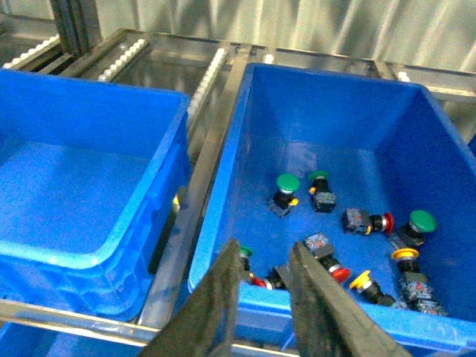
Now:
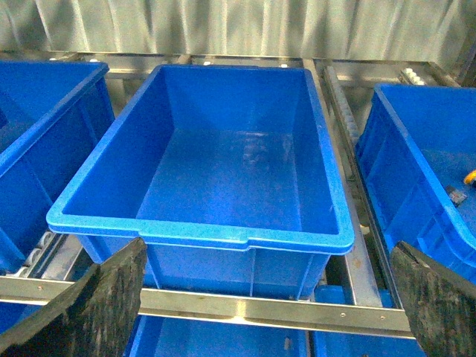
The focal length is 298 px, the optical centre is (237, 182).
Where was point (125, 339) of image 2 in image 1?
on the gripper
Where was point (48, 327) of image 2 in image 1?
on the gripper
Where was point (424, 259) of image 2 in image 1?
on the gripper
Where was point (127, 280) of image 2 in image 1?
on the gripper
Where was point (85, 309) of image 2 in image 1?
on the gripper
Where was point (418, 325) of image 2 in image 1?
on the gripper
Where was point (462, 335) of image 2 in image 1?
on the gripper
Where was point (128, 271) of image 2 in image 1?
on the gripper
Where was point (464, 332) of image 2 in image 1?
on the gripper
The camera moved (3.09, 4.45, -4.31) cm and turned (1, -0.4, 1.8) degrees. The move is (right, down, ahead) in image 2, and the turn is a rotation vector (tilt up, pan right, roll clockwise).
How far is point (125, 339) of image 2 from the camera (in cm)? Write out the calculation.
Same point in image 1: it moves with the camera, so can't triangulate
Estimated depth: about 8.3 cm
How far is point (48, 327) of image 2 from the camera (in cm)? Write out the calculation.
Same point in image 1: it moves with the camera, so can't triangulate
Estimated depth: about 6.3 cm
